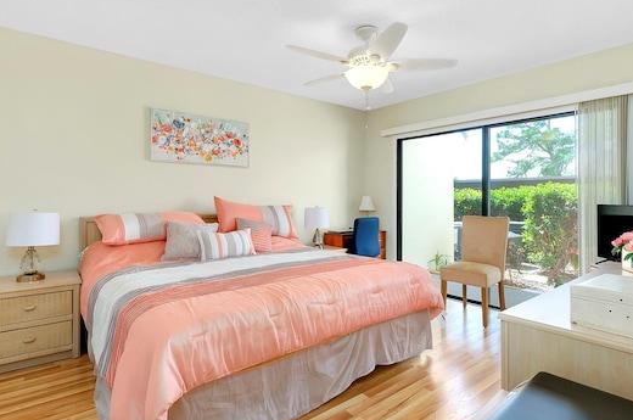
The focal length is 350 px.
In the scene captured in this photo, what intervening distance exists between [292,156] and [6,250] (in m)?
2.82

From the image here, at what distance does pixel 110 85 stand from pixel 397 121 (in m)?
3.33

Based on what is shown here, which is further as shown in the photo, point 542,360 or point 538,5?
point 538,5

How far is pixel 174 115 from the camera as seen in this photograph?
138 inches

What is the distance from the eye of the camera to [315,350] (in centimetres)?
204

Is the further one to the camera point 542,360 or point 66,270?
point 66,270

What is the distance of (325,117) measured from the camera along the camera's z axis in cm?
471

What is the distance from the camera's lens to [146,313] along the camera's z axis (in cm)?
164

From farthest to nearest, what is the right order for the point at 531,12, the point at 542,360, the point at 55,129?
1. the point at 55,129
2. the point at 531,12
3. the point at 542,360

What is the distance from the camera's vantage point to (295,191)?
14.6 ft

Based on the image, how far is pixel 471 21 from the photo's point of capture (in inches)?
97.9

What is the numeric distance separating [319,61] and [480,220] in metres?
2.29

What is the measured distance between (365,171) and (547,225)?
248 centimetres

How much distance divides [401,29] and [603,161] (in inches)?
87.8

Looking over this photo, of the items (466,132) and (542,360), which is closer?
(542,360)

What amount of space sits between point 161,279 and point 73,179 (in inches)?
61.7

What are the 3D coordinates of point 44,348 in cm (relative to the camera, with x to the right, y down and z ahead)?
(-192, 98, 258)

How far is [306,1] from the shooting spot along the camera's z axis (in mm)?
2266

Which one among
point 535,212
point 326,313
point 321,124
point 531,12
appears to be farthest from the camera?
point 321,124

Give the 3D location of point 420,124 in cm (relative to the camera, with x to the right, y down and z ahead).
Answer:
(130, -107, 429)

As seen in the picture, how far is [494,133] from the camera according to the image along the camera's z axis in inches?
151

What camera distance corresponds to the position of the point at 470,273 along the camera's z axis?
3235mm

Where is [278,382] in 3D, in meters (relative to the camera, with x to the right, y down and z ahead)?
(-0.20, 0.91, 1.88)
